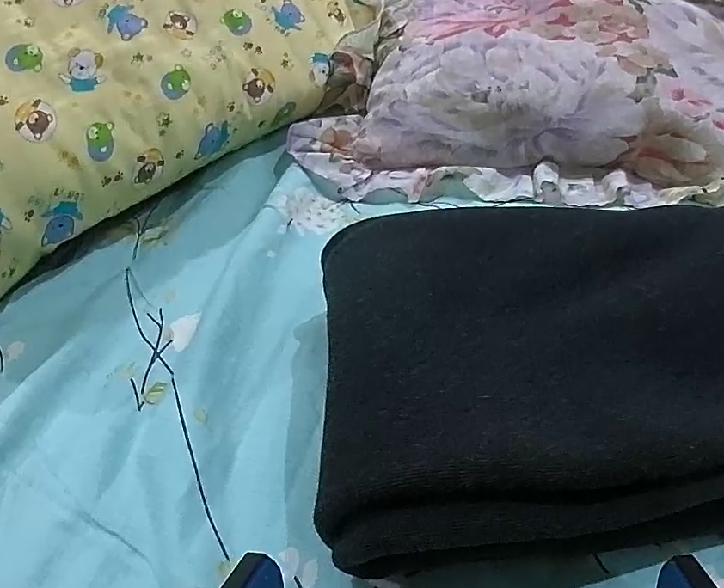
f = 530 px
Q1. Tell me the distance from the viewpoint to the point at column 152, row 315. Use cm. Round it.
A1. 31 cm

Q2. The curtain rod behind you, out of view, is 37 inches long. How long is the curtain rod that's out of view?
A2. 37 inches

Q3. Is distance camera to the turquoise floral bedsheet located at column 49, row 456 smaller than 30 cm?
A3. Yes

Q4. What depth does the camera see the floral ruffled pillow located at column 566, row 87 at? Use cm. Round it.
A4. 39 cm

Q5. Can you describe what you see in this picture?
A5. A folded dark cloth item lies on a light blue patterned bedsheet, with a yellow cartoon-animal print cushion or bolster and a floral pillow behind it, and two gripper tips show at the bottom edge.

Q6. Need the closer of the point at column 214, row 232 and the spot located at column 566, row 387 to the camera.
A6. The spot located at column 566, row 387

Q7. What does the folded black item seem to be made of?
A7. It seems to be made of a soft, thick fabric.

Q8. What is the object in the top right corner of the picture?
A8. It is a pillow with a flower print and a ruffled edge.

